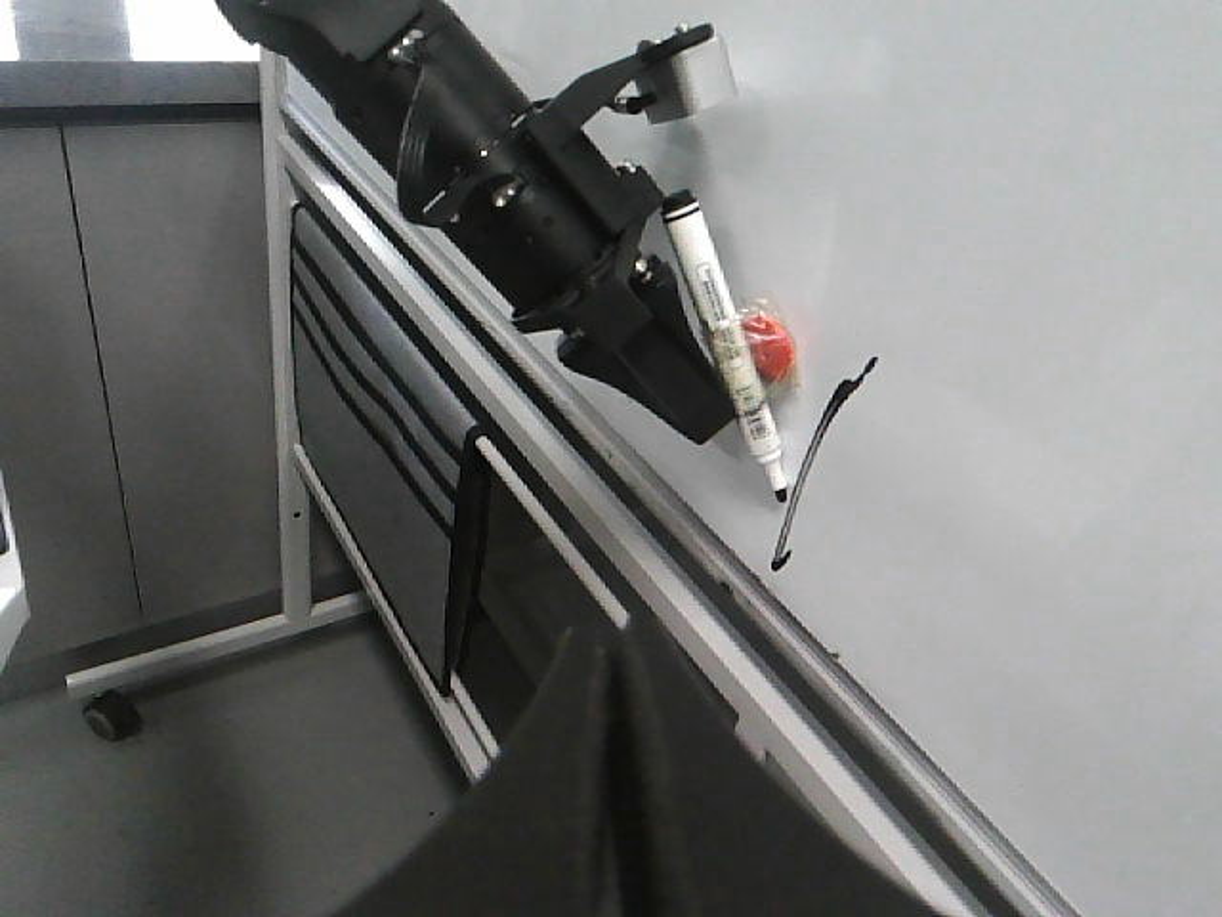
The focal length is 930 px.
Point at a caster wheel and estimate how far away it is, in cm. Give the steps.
Position in the image: (107, 715)
Edge pixels: (101, 694), (123, 739)
Apparent size = sqrt((123 - 101)**2 + (739 - 694)**2) = 50 px
Physical size ~ 6.2 cm
Distance = focal length * physical size / apparent size = 930 * 6.2 / 50 = 115.3 cm
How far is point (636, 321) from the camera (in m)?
0.322
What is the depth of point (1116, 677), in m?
0.283
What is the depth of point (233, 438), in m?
1.085
